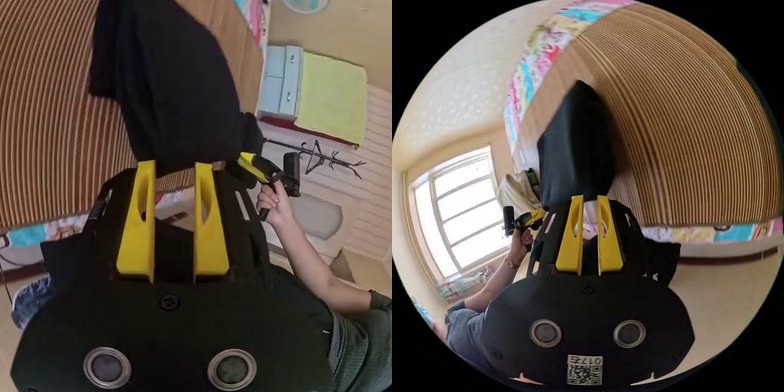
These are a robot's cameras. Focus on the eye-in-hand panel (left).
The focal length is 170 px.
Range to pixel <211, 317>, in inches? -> 1.9
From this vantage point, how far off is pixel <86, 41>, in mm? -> 130
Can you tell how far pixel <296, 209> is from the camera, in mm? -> 1770
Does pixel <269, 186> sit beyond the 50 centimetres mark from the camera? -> no
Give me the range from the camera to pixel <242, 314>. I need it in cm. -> 5.0
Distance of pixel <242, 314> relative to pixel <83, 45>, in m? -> 0.284
